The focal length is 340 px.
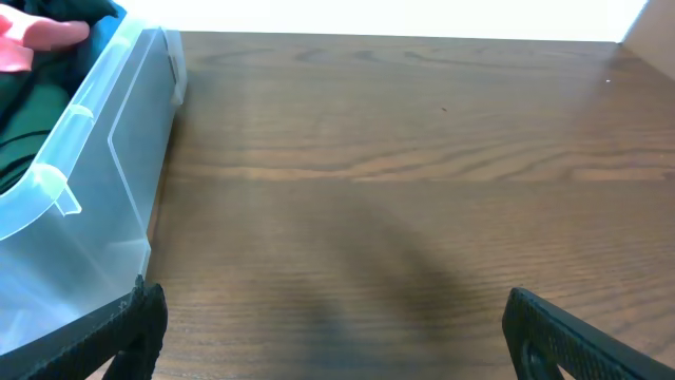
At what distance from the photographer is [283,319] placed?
0.746ft

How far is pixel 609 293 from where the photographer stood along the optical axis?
0.251 meters

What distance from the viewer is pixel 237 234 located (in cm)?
27.4

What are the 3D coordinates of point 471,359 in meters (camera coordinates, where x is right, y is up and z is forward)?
(0.087, -0.108, 0.215)

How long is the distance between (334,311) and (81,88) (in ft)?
0.641

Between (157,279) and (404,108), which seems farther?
(404,108)

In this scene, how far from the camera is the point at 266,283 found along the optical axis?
0.246m

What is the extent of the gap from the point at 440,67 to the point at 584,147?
217 millimetres

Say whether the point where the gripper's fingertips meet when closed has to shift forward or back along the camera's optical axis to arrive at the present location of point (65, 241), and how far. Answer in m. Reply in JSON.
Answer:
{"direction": "forward", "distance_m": 0.066}

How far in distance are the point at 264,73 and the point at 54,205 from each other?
14.62 inches

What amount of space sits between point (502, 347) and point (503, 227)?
0.106m

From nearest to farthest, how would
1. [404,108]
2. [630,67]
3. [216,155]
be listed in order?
[216,155]
[404,108]
[630,67]

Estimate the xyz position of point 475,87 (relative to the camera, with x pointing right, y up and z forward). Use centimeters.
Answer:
(19.1, 13.7, 46.2)

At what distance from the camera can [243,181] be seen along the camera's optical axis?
1.040 feet

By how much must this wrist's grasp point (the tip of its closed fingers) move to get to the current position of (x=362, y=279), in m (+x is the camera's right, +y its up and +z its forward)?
(0.021, -0.032, 0.156)

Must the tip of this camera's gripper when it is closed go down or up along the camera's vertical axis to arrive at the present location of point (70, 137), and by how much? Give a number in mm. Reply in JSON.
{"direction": "up", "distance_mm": 57}

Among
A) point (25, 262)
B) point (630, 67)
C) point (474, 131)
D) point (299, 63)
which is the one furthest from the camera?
point (630, 67)

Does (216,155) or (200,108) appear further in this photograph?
(200,108)

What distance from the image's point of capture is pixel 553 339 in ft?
0.247

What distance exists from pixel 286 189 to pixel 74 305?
0.574 feet

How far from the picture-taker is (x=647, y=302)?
0.248 m

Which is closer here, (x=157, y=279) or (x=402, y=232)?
(x=157, y=279)

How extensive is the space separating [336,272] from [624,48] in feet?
2.181

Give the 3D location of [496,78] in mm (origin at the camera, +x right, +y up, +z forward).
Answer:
(229, 155, 482)

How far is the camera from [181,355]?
0.209 metres

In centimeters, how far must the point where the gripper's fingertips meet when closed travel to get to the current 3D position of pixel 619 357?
6.2

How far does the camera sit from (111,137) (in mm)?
199
